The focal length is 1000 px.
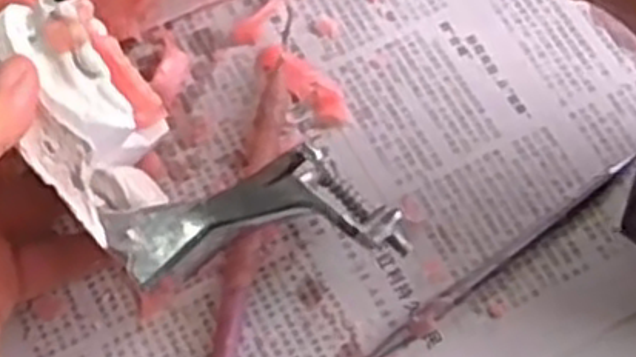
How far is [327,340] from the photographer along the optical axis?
1.116 feet

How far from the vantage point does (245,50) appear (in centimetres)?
38.5

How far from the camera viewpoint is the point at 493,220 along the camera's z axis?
1.181 ft

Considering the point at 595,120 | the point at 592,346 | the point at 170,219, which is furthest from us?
the point at 595,120

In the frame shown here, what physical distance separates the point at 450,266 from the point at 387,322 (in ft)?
0.100

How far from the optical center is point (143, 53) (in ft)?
1.256

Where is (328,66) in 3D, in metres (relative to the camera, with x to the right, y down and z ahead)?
(0.004, -0.043, 0.384)

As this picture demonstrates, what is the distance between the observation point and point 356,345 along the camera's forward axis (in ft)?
1.114

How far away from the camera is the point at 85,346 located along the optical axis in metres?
0.337

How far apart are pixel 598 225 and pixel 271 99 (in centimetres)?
12.6

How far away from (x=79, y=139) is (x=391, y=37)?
0.489 feet

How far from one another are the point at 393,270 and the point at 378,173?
3.7 centimetres

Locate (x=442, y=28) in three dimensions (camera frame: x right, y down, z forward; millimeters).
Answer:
(49, -59, 393)

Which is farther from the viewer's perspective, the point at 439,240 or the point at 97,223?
the point at 439,240

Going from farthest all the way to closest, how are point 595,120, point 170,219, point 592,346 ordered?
point 595,120 > point 592,346 > point 170,219

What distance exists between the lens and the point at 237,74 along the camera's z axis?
0.382 m

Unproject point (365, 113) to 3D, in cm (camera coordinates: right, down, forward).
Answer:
(1.8, -2.5, 37.6)

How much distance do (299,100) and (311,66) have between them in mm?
15

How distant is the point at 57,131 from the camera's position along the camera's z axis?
0.286 m

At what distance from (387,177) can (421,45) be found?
0.058 metres

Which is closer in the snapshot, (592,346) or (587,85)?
(592,346)

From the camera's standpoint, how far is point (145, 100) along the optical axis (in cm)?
34.0

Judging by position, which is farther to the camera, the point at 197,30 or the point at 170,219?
the point at 197,30
